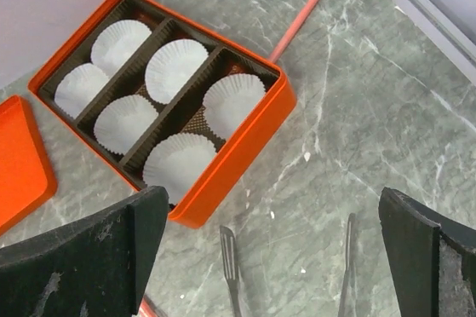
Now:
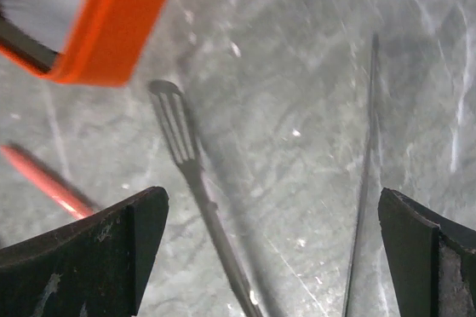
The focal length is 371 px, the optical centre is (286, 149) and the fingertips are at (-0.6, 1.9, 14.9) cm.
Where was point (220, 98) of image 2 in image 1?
[258, 243]
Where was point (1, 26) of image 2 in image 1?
[140, 183]
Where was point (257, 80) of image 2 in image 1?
[283, 234]
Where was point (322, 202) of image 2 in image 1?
out of view
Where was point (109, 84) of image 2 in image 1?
[191, 226]
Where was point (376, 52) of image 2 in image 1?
[353, 224]
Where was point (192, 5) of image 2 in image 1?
[250, 186]
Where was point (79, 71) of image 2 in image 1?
[181, 213]
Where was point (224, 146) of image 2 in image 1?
[255, 275]
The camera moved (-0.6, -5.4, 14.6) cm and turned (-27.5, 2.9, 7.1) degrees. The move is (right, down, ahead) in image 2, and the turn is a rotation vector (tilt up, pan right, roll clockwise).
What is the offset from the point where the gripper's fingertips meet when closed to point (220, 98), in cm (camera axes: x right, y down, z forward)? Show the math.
In image 1: (258, 243)
Lens distortion: small
Corrected for the turn = (258, 243) rotated by (27.5, -2.9, -7.1) degrees = (240, 66)
Shift in y = 66 - 98 = -32 px
Pixels from centre = 66 - 149 = -83 px
Depth = (focal length * move down - pixels from centre * move ahead) / shift = (371 * (-5.4) - (-83) * 14.6) / (-32) = (-2003.4 - (-1211.8)) / (-32) = -791.6 / (-32) = 24.7 cm
Right of the camera = (x - centre x) * depth / focal length = (220 - 286) * 24.7 / 371 = -4.4 cm
Down from the camera = (y - centre y) * depth / focal length = (98 - 149) * 24.7 / 371 = -3.4 cm
From the fingertips = (right, down, depth) - fingertips = (-4.4, -3.4, 24.7) - (-0.6, 1.9, 14.9) = (-3.8, -5.3, 9.8) cm
Between the fingers? no
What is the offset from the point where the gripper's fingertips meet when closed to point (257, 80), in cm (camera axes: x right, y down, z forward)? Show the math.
In image 1: (283, 234)
Lens distortion: small
Corrected for the turn = (283, 234) rotated by (27.5, -2.9, -7.1) degrees = (263, 54)
Shift in y = 54 - 80 = -26 px
Pixels from centre = 54 - 149 = -95 px
Depth = (focal length * move down - pixels from centre * move ahead) / shift = (371 * (-5.4) - (-95) * 14.6) / (-26) = (-2003.4 - (-1387)) / (-26) = -616.4 / (-26) = 23.7 cm
Right of the camera = (x - centre x) * depth / focal length = (257 - 286) * 23.7 / 371 = -1.9 cm
Down from the camera = (y - centre y) * depth / focal length = (80 - 149) * 23.7 / 371 = -4.4 cm
From the fingertips = (right, down, depth) - fingertips = (-1.9, -4.4, 23.7) - (-0.6, 1.9, 14.9) = (-1.3, -6.3, 8.8) cm
Between the fingers? no
